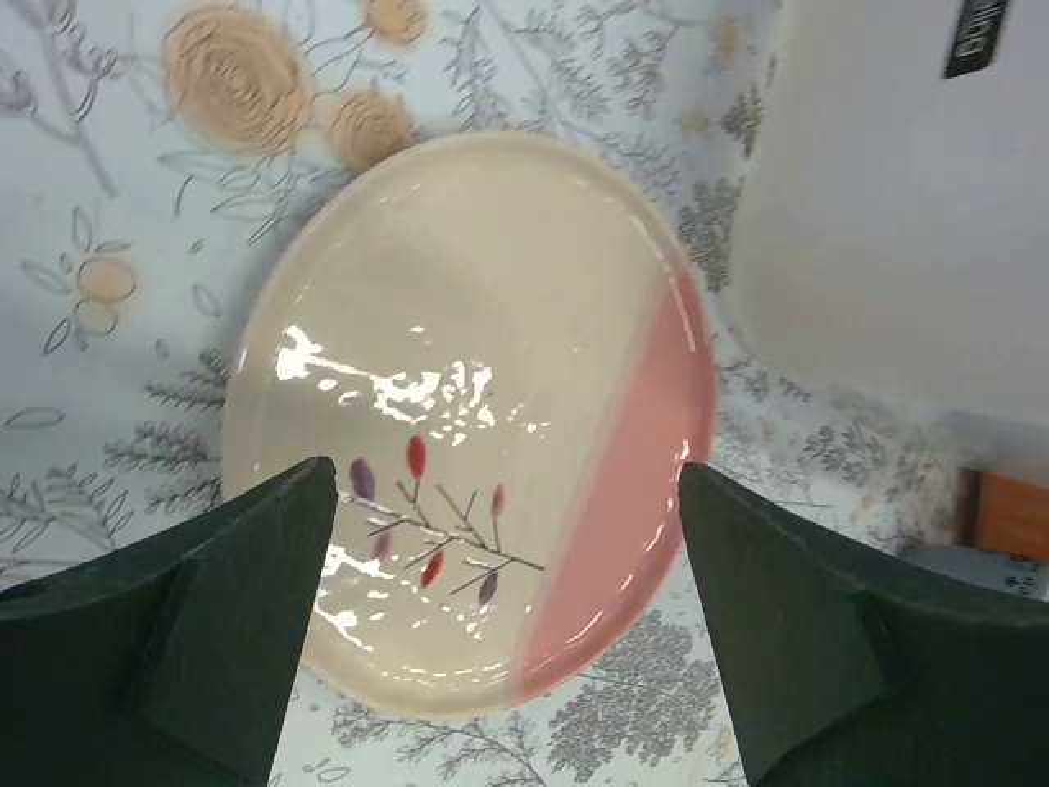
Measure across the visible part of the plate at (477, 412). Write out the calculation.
Actual size ~ 20.2 cm
Edges: (380, 706), (552, 142)
Apparent size = sqrt((552 - 380)**2 + (706 - 142)**2) = 590 px
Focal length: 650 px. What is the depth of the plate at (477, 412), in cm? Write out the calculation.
Depth = focal length * actual size / apparent size = 650 * 20.2 / 590 = 22.3 cm
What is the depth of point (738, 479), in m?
0.34
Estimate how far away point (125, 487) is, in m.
0.17
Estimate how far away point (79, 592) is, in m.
0.07
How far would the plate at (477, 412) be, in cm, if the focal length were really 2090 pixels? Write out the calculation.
Depth = focal length * actual size / apparent size = 2090 * 20.2 / 590 = 71.6 cm
